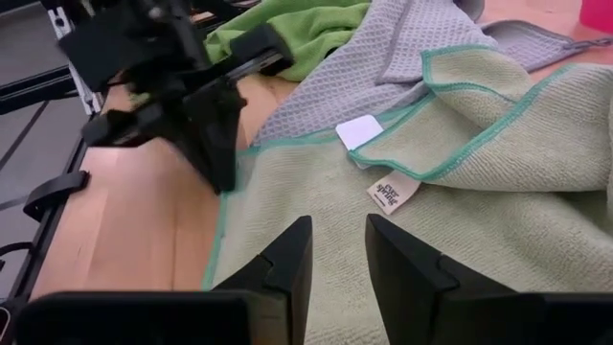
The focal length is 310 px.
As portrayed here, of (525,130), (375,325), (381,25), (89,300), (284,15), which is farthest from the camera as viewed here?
(284,15)

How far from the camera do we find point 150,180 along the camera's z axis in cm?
29.4

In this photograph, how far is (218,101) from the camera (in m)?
0.250

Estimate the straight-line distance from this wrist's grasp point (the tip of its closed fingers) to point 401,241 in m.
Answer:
0.030

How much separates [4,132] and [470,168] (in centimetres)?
292.0

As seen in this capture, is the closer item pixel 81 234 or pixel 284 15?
pixel 81 234

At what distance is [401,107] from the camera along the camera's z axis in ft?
0.924

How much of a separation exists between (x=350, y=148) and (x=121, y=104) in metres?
0.338

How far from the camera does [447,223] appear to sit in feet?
0.652

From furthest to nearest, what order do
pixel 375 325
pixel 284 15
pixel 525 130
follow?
pixel 284 15 > pixel 525 130 > pixel 375 325

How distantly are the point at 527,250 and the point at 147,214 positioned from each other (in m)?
0.277

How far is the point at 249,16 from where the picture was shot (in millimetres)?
409

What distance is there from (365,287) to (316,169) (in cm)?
10.5

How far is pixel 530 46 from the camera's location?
0.308 metres

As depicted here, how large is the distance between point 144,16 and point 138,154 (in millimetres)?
171

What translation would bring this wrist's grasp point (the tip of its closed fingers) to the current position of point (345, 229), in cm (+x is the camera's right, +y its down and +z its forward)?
(1.5, 1.9, 10.4)

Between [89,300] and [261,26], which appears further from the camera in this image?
[261,26]

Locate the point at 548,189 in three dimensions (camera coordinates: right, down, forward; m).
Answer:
(0.135, 0.008, 0.173)

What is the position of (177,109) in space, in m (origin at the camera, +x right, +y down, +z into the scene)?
(-0.104, -0.052, 0.248)

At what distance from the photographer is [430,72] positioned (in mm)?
264

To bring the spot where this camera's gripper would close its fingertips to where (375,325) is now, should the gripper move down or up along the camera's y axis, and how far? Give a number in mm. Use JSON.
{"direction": "down", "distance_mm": 63}

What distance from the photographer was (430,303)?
61 millimetres

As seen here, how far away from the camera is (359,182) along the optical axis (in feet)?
0.780

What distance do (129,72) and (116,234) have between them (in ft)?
0.433

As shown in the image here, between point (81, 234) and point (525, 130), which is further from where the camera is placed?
point (81, 234)

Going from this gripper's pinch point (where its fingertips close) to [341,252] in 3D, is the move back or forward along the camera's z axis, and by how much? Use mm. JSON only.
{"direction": "forward", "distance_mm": 93}

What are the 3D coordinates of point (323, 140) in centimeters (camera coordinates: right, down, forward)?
(1.4, -3.0, 27.6)
